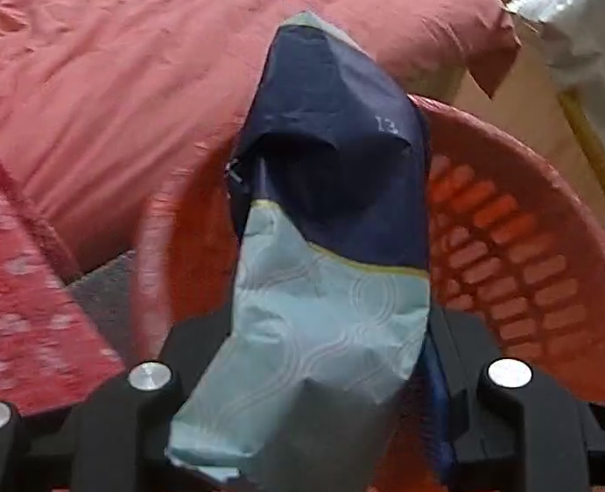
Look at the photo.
farther target (pixel [79, 116], pixel [270, 281]) = pixel [79, 116]
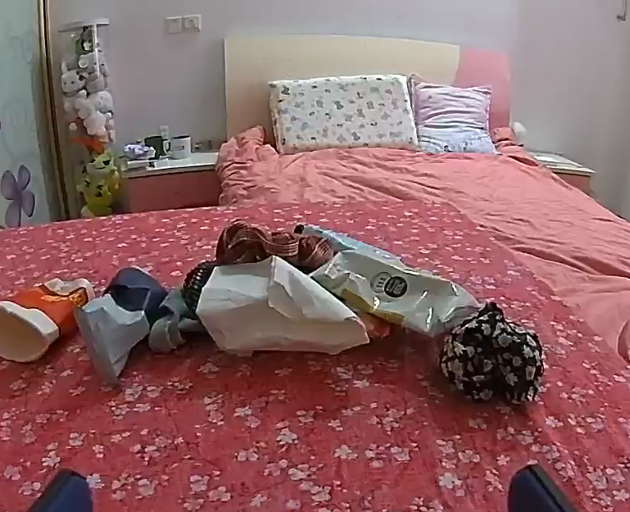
farther target (pixel [278, 80], pixel [610, 126]) = pixel [610, 126]
